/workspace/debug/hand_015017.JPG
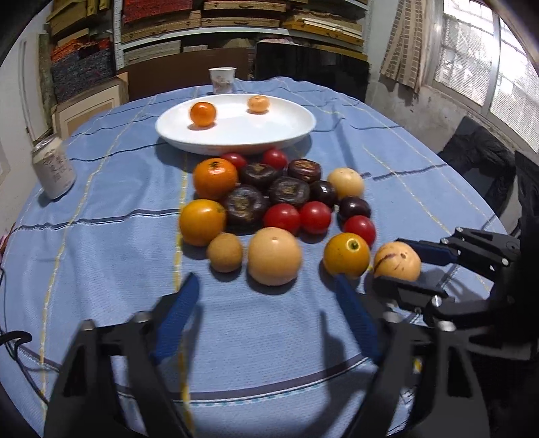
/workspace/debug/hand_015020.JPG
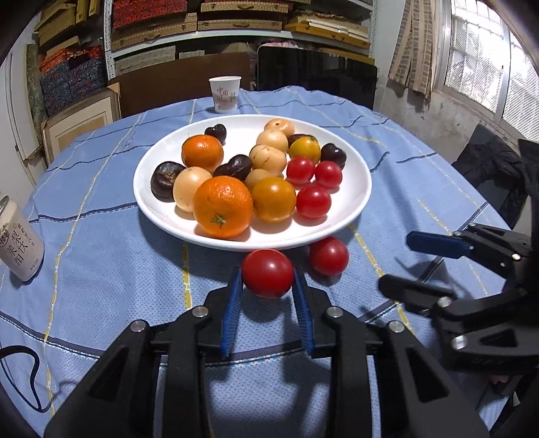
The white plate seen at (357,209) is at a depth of 0.154m.
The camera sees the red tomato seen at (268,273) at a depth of 0.108m.
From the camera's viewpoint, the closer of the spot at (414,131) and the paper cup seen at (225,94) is the paper cup seen at (225,94).
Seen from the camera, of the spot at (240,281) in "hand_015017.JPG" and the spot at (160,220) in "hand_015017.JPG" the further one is the spot at (160,220) in "hand_015017.JPG".
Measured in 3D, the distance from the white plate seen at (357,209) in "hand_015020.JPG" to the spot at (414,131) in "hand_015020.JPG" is 1.601m.
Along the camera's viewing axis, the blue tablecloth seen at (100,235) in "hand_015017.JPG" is 0.161m out.
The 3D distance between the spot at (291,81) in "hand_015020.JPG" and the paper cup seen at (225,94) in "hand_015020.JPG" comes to 0.966m.
